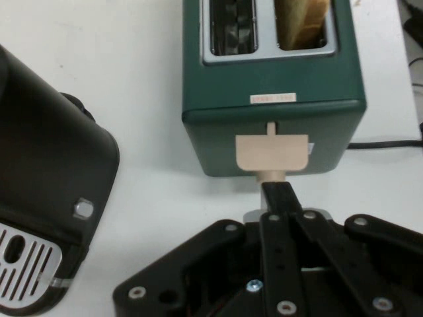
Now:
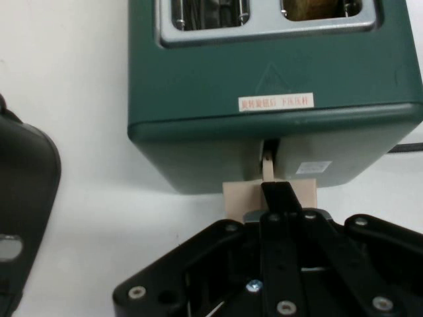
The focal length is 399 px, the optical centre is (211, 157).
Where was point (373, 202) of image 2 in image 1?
[353, 185]
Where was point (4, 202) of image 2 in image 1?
[85, 175]
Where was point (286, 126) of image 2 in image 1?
[279, 113]
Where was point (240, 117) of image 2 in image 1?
[252, 107]
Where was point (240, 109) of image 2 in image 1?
[251, 102]
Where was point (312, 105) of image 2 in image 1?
[295, 100]
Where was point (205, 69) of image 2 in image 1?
[230, 79]
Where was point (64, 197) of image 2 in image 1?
[121, 178]
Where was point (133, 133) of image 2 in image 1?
[185, 117]
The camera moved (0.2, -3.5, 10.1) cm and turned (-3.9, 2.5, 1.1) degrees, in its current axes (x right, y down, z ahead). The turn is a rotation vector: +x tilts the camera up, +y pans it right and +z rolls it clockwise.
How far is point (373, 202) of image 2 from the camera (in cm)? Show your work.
In image 1: (353, 185)
Lens distortion: small
Corrected for the turn = (353, 185) rotated by (3.9, -2.5, -1.1) degrees = (334, 155)
Shift in y = 155 - 202 = -47 px
Pixels from centre = 155 - 157 = -2 px
Depth = (focal length * move down - pixels from centre * move ahead) / shift = (399 * (-3.5) - (-2) * 10.1) / (-47) = (-1396.5 - (-20.2)) / (-47) = -1376.3 / (-47) = 29.3 cm
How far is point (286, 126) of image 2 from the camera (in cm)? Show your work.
In image 1: (279, 113)
Lens distortion: small
Corrected for the turn = (279, 113) rotated by (3.9, -2.5, -1.1) degrees = (261, 84)
Shift in y = 84 - 126 = -42 px
Pixels from centre = 84 - 157 = -73 px
Depth = (focal length * move down - pixels from centre * move ahead) / shift = (399 * (-3.5) - (-73) * 10.1) / (-42) = (-1396.5 - (-737.3)) / (-42) = -659.2 / (-42) = 15.7 cm
